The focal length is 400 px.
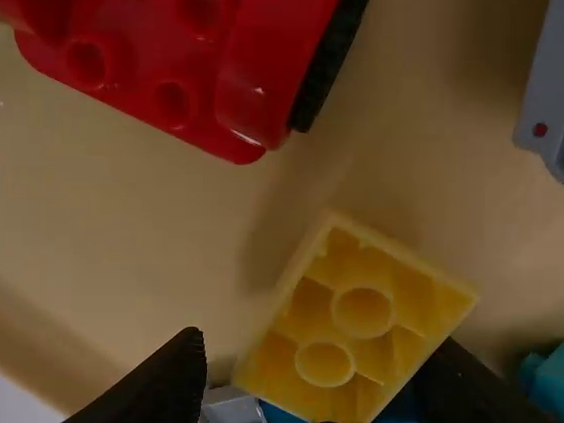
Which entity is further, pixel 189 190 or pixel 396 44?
pixel 189 190

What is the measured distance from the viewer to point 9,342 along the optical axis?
12.7cm

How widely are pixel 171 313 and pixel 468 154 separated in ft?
0.300

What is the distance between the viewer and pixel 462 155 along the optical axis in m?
0.086

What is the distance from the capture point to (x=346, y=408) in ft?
0.302

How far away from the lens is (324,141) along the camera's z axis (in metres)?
0.090

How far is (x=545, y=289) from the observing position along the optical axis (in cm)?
9.4

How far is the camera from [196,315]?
11.8cm

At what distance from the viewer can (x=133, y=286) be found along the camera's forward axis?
0.118m

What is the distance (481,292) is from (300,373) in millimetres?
50

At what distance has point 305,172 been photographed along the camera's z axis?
0.094 meters

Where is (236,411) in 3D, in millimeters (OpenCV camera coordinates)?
(-13, 59, 119)

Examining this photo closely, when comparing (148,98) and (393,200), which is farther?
(393,200)

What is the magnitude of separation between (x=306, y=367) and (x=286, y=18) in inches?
2.73

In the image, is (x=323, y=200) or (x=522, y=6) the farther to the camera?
(x=323, y=200)

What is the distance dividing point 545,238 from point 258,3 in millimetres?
82

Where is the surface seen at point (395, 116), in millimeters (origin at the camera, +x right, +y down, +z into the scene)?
(25, -21, 85)

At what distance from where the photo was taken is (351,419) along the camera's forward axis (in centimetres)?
9.1

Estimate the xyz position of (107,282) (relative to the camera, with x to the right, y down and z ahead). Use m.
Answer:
(-0.051, 0.021, 0.119)

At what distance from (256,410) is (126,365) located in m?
0.046

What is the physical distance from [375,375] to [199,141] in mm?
61
